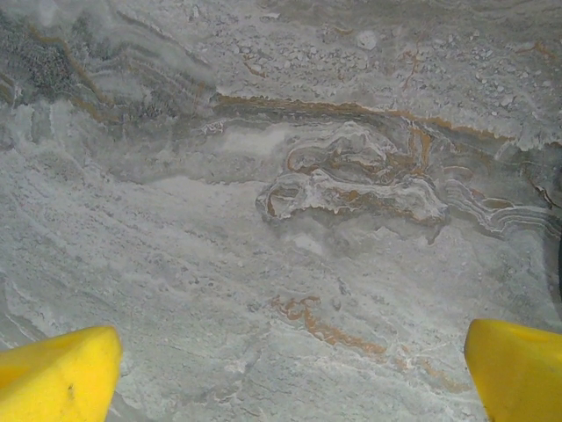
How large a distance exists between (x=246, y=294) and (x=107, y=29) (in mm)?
168

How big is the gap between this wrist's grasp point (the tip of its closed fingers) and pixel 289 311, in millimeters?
108

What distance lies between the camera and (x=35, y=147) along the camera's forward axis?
19.5 cm

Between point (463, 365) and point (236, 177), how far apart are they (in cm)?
16.9

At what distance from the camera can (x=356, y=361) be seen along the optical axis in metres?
0.199

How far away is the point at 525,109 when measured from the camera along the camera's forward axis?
0.185 m

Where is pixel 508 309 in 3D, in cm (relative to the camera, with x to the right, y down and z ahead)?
(12.7, 5.5, 19.4)

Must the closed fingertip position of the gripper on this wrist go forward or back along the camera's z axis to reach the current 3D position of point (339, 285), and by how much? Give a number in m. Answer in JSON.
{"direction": "forward", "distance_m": 0.103}

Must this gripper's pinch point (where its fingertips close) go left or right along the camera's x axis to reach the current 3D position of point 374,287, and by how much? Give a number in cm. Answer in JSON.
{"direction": "right", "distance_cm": 4.9}

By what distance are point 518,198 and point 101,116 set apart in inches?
9.36

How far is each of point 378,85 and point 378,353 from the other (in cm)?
15.1

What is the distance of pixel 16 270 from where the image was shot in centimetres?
20.1

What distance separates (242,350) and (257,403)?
34 mm

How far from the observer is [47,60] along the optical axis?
0.192 metres

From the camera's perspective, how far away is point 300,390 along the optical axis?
201mm

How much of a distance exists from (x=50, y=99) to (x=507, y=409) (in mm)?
242

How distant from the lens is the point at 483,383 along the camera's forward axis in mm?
87

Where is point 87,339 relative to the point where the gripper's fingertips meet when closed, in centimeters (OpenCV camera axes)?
(-4.8, -0.5, -1.2)

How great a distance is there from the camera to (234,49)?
188 millimetres

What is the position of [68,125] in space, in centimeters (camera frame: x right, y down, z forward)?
(-12.4, -4.9, 19.4)

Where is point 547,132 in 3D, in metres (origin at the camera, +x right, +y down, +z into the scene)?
(0.143, -0.043, 0.186)

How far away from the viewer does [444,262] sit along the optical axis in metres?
0.193
